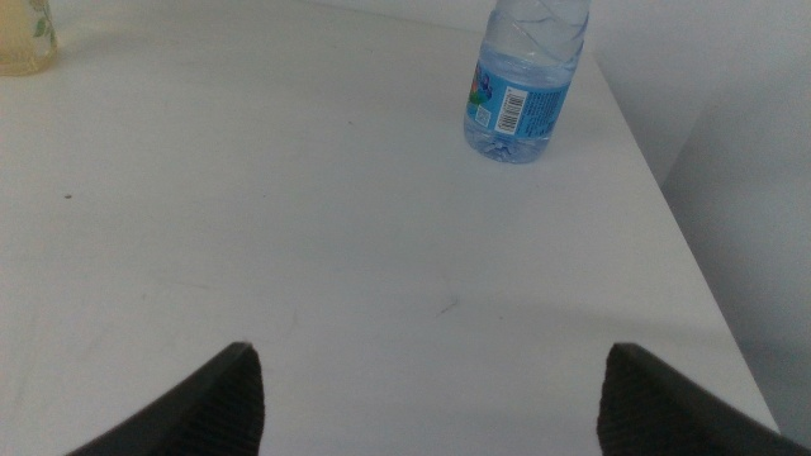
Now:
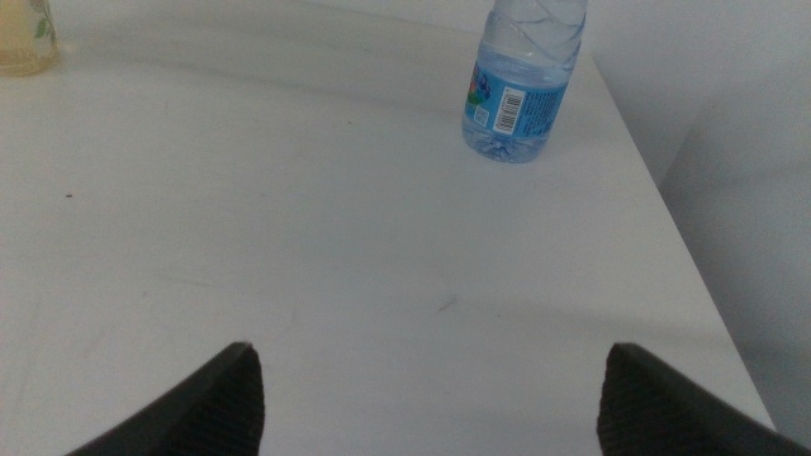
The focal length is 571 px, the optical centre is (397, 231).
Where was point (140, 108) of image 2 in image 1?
[140, 107]
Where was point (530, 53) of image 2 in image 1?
[532, 53]
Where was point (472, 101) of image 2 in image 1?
[473, 102]
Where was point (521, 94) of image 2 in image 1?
[523, 94]
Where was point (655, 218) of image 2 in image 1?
[658, 218]
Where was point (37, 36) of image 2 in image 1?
[36, 35]
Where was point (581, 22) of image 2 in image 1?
[583, 21]
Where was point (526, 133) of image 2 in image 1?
[528, 133]
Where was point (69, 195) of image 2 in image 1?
[68, 196]
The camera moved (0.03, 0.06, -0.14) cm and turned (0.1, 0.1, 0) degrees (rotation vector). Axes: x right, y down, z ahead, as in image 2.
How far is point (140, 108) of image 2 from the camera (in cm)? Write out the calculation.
In image 1: (140, 107)
Lens distortion: small
Corrected for the turn = (140, 107) rotated by (-0.1, -0.1, 0) degrees = (139, 108)
Disparity in x = 139 - 140 = -1 px, too small to triangulate
Depth ≈ 39.7 cm
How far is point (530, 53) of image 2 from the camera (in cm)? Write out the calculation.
In image 1: (532, 53)
Lens distortion: small
Corrected for the turn = (532, 53) rotated by (-0.1, -0.1, 0) degrees = (531, 54)
Disparity in x = 531 - 530 = 1 px, too small to triangulate
Depth ≈ 37.6 cm
